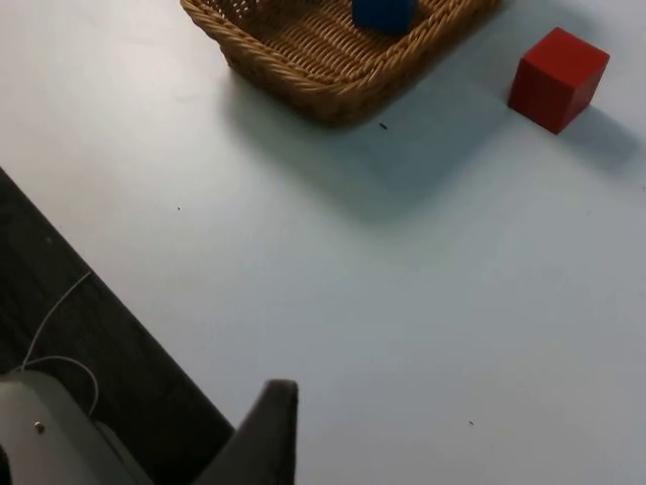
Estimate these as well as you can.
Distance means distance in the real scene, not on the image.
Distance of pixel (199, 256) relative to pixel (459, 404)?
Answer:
0.206 metres
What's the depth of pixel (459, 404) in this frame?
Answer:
0.380 metres
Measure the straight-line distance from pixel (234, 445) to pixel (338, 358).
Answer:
0.312 metres
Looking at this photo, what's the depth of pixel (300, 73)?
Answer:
0.445 metres
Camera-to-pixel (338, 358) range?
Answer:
0.399 metres
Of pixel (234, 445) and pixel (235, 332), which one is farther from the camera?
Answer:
Pixel (235, 332)
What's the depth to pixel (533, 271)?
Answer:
0.428 metres
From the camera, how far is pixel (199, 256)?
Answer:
0.444 metres
